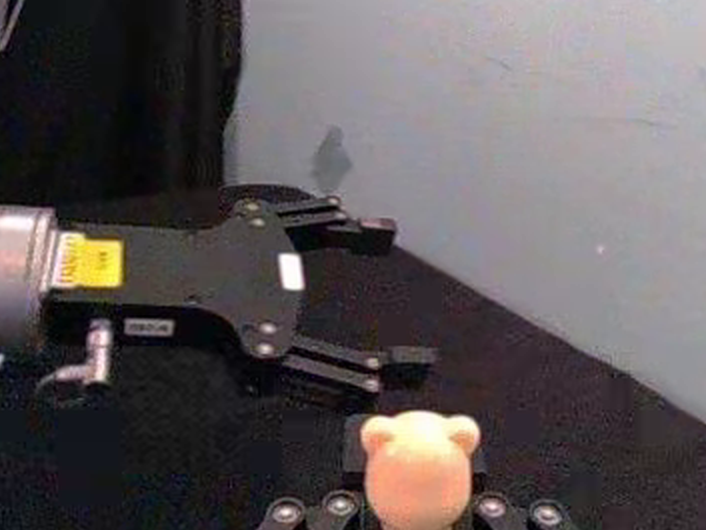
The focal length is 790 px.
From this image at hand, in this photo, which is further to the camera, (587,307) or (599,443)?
(587,307)

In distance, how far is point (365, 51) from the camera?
72.2cm

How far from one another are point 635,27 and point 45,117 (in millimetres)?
670

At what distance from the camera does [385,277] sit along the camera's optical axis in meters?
0.66

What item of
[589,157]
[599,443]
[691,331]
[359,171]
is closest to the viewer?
[599,443]

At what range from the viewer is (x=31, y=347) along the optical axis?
0.30 meters

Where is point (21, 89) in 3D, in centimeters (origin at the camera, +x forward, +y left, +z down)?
(86.8, 36.9, -19.7)

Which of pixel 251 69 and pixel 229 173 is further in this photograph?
pixel 229 173

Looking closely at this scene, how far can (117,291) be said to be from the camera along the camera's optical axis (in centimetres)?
30.0

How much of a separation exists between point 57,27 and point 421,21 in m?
0.45

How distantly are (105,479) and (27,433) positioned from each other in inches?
2.33

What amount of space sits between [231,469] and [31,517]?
0.315 ft

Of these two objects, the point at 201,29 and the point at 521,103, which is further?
the point at 201,29

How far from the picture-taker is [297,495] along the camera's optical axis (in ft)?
1.33

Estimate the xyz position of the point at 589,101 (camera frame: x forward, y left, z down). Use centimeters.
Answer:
(52.5, -16.1, -11.2)

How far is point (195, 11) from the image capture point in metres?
0.88

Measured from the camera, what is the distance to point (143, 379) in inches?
19.26

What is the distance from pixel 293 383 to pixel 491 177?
1.173 feet

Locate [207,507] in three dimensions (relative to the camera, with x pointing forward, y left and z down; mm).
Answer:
(394, 70, 116)

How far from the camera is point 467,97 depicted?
0.62m

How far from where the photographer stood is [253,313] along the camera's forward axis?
12.08 inches

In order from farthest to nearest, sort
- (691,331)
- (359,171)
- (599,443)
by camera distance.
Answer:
1. (359,171)
2. (691,331)
3. (599,443)

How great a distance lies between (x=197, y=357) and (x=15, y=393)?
0.356 feet
